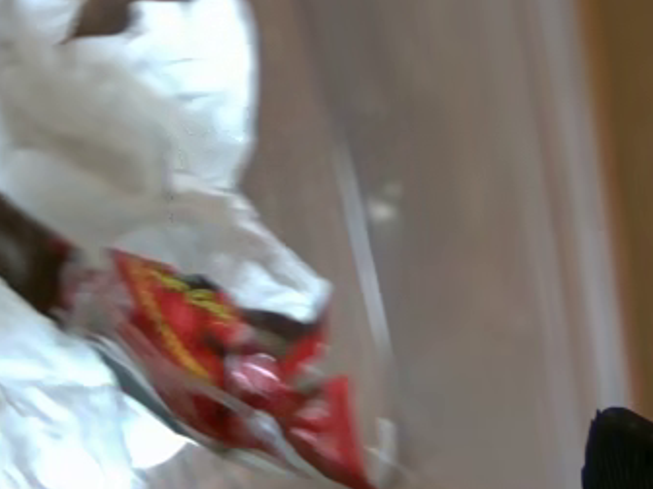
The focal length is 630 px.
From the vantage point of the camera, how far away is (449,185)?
0.951 ft

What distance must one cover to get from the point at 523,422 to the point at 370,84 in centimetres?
19.5

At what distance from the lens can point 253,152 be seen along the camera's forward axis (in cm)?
23.0

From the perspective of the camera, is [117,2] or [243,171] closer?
[117,2]

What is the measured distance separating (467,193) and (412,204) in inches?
1.34

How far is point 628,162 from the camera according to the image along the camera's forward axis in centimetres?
35.8

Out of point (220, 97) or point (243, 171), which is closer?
point (220, 97)

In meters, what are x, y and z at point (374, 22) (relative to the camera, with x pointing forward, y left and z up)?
(0.257, -0.019, 0.092)

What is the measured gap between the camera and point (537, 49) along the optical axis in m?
0.315

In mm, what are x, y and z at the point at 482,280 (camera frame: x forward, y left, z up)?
(309, -74, -17)

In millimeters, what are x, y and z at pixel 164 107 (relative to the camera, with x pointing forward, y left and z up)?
(189, 50, 42)

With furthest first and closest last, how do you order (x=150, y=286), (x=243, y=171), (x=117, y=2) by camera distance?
(x=243, y=171) > (x=117, y=2) > (x=150, y=286)

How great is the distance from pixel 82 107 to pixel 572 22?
261mm

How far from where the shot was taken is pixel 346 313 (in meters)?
0.262

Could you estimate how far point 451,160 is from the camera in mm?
289

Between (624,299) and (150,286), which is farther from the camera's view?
(624,299)

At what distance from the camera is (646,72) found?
1.098ft

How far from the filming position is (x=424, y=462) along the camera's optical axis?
0.977ft

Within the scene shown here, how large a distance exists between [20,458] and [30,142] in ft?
0.286

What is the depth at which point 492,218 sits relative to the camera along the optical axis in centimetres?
30.8

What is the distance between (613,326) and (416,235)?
6.46 inches

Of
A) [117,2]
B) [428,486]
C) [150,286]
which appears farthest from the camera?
[428,486]
